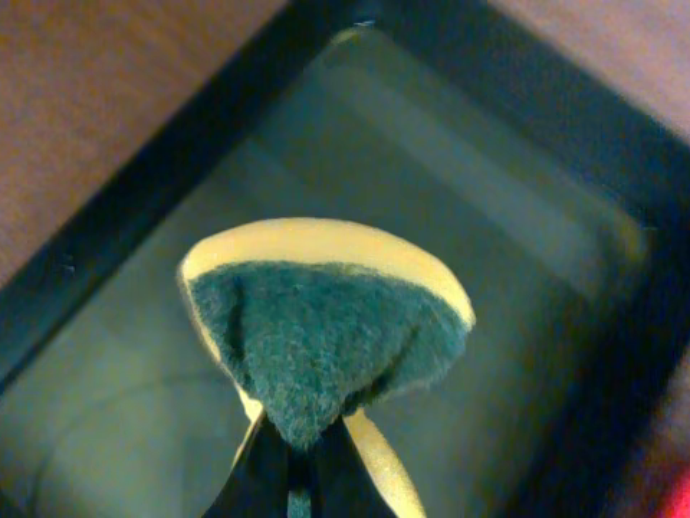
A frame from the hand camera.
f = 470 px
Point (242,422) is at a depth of 17.4 centimeters.
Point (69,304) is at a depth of 17.0 centimeters.
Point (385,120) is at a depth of 21.5 centimeters.
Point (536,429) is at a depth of 19.2 centimeters.
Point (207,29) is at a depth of 21.6 centimeters.
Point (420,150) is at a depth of 21.4 centimeters.
